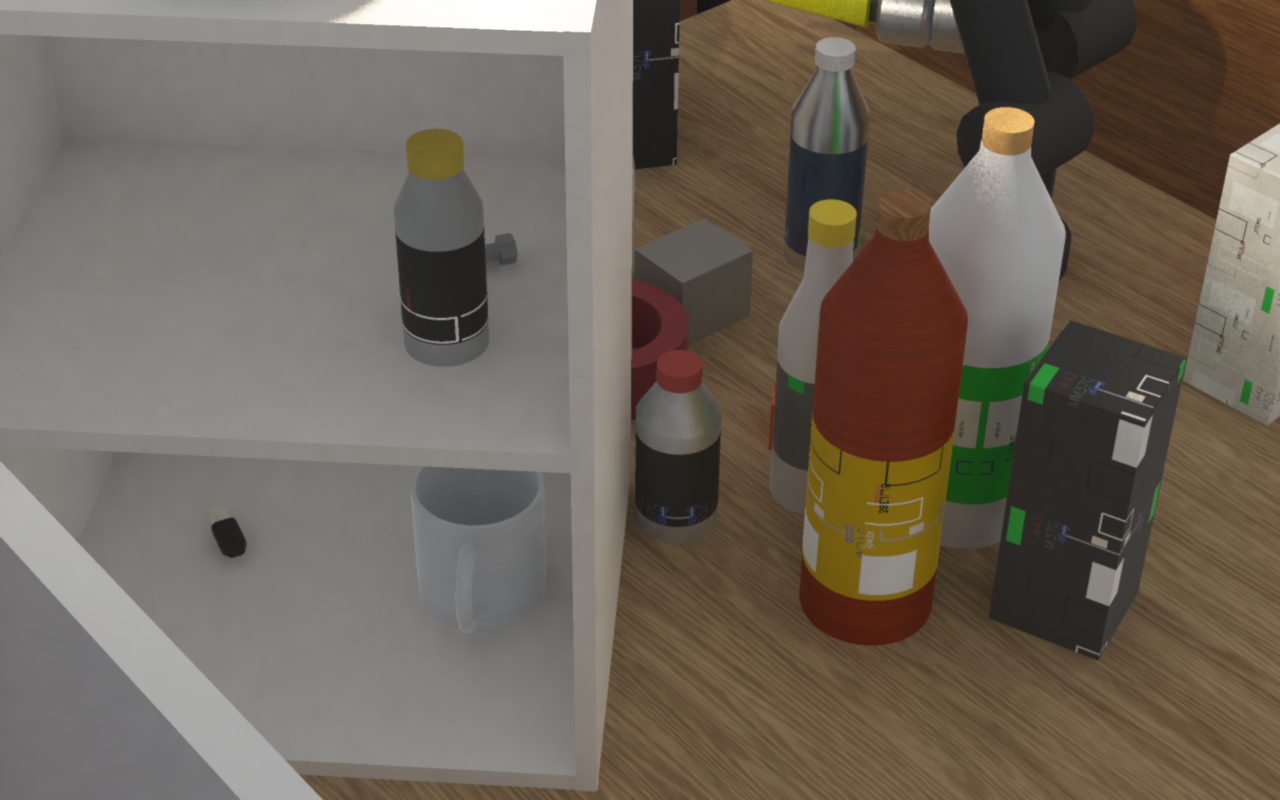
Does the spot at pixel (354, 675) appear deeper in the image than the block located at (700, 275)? no
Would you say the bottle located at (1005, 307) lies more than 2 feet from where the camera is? yes
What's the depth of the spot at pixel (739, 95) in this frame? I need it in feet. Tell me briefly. Approximately 6.3 feet.
